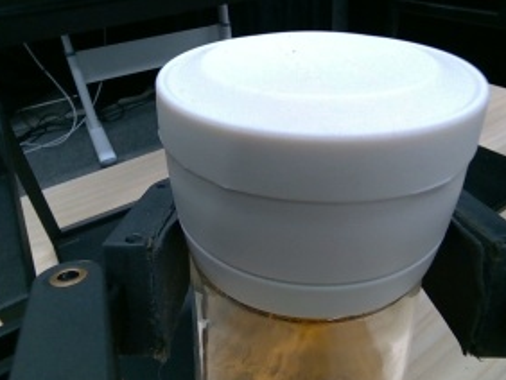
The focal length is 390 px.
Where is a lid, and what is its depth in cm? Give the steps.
Position in the image: (331, 108)
Endpoints: (160, 117), (481, 117)
Size in the image = 481 - 160 = 321 px
Actual size ≈ 4.6 cm
Depth = focal length · actual size / size in the image = 390 · 4.6 / 321 = 5.6 cm
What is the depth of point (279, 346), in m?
0.069
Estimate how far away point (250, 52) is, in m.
0.072
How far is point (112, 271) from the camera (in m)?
0.069
